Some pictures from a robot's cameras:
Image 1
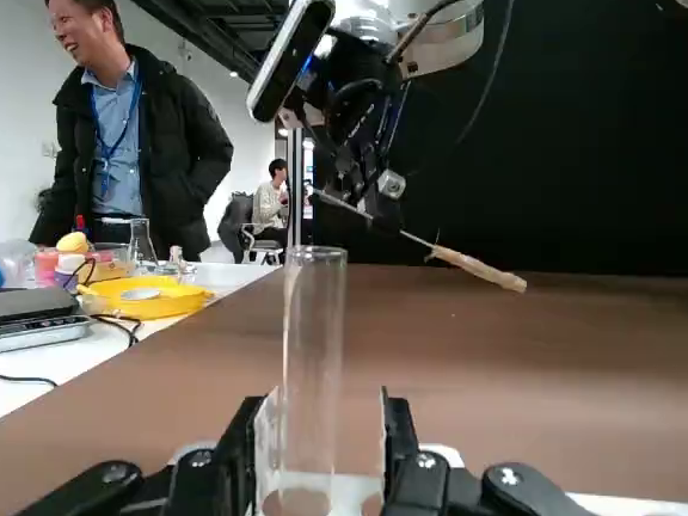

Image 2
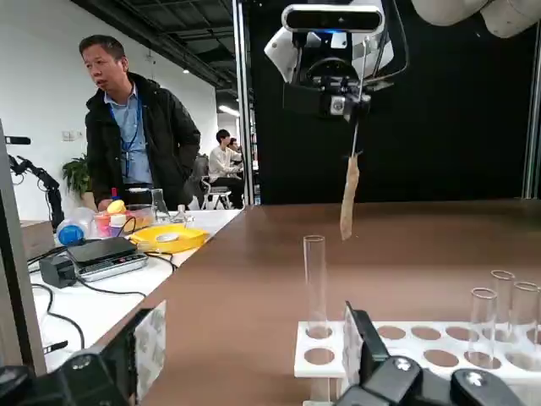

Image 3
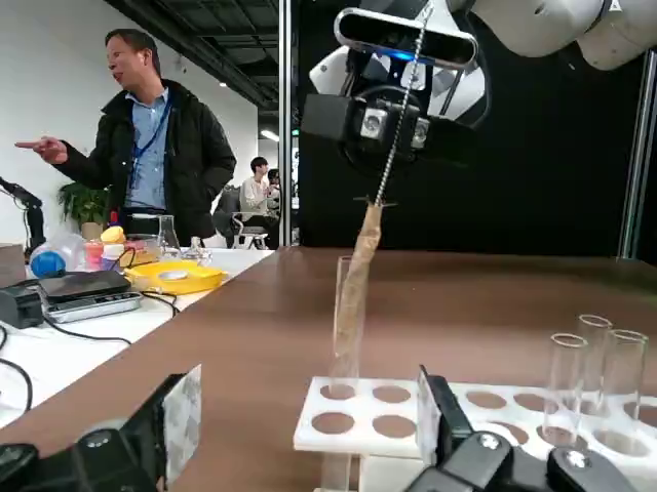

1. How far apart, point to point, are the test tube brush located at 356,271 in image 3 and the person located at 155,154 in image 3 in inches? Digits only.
53.8
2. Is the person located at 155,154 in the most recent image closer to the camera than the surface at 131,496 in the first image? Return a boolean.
false
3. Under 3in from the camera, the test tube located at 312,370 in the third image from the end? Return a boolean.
false
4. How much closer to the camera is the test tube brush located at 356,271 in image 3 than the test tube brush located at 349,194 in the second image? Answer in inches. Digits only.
9.9
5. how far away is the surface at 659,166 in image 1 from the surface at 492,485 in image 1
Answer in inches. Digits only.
53.3
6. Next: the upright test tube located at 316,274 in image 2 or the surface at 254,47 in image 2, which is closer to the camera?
upright test tube located at 316,274 in image 2
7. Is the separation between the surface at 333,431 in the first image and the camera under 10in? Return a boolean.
true
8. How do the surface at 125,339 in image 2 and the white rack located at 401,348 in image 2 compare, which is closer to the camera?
surface at 125,339 in image 2
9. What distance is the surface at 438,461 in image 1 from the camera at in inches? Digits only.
4.1
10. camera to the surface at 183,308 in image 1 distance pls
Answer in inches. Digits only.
30.0
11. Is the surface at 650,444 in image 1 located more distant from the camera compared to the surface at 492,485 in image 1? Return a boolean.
true
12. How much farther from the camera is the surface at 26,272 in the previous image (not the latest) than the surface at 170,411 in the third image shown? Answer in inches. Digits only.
7.4
